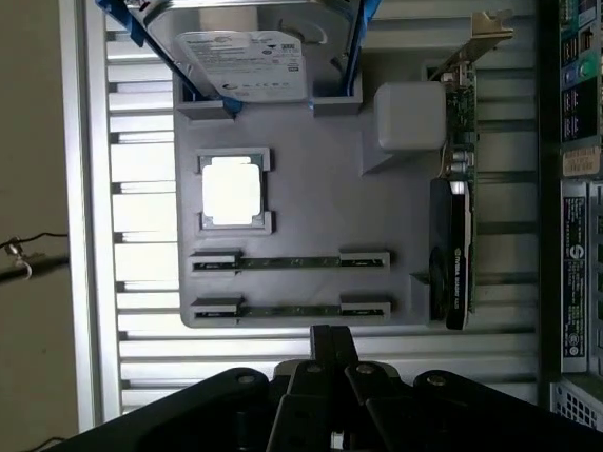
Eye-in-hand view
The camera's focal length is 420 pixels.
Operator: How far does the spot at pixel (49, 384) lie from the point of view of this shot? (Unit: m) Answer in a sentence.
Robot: The spot at pixel (49, 384) sits 1.237 m from the camera.
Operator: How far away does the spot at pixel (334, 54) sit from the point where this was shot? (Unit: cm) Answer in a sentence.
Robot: Measured from the camera, the spot at pixel (334, 54) is 22.1 cm away.
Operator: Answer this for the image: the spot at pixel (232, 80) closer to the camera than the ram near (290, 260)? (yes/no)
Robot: Yes
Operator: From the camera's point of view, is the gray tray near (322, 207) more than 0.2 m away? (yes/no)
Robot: Yes
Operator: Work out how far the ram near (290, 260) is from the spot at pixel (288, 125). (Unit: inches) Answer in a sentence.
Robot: The actual distance between the ram near (290, 260) and the spot at pixel (288, 125) is close to 4.0 in.
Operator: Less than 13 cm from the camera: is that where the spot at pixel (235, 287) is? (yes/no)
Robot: No
